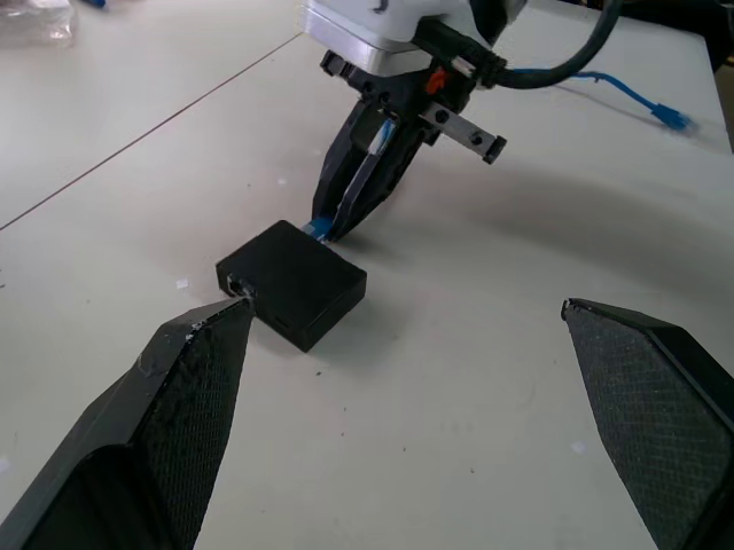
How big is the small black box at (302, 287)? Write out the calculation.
True size: about 5.7 cm
Edges: (246, 244), (340, 317)
Apparent size = sqrt((340 - 246)^2 + (317 - 244)^2) = 119 px
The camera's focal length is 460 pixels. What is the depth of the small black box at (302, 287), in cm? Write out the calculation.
Depth = focal length * true size / apparent size = 460 * 5.7 / 119 = 22.0 cm
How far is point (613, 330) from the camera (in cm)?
8.3
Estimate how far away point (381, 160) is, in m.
0.227
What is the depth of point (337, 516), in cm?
15.2
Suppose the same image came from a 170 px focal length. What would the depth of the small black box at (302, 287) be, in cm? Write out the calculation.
Depth = focal length * true size / apparent size = 170 * 5.7 / 119 = 8.1 cm
